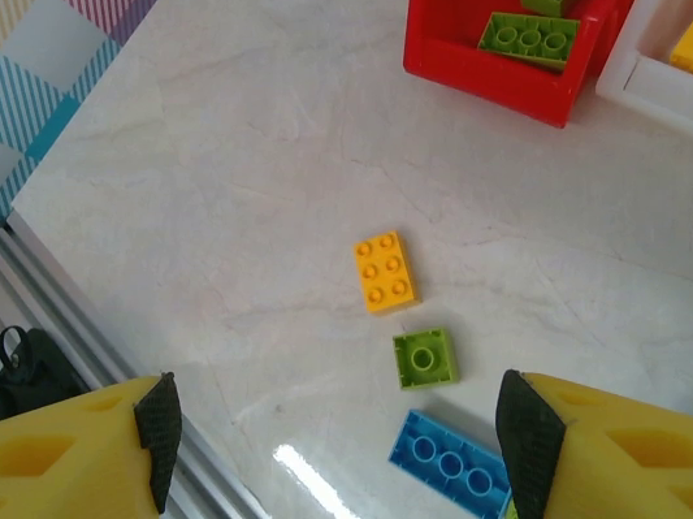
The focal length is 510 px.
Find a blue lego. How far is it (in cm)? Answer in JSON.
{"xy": [446, 461], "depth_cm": 27.8}
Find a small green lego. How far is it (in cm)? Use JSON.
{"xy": [425, 358], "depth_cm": 30.4}
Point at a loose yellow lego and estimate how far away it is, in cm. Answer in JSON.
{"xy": [384, 272], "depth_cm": 32.9}
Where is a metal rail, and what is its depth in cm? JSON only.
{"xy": [76, 324], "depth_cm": 45.7}
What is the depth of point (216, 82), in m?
0.486
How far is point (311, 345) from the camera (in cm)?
35.4
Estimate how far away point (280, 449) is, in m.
0.338
